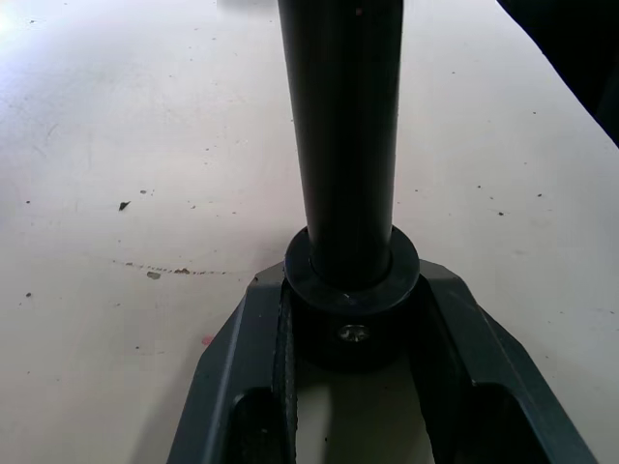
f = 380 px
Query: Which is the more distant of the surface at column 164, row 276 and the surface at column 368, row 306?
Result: The surface at column 164, row 276
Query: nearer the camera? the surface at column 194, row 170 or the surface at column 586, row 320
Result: The surface at column 586, row 320
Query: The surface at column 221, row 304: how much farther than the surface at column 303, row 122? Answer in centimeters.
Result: 4.2 centimetres
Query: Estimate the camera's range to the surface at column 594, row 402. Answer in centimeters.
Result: 8.2 centimetres
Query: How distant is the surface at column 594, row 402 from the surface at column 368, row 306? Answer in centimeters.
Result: 5.7 centimetres
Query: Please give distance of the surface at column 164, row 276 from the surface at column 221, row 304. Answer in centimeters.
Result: 2.1 centimetres
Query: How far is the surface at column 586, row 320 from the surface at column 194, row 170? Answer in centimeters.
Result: 13.1 centimetres
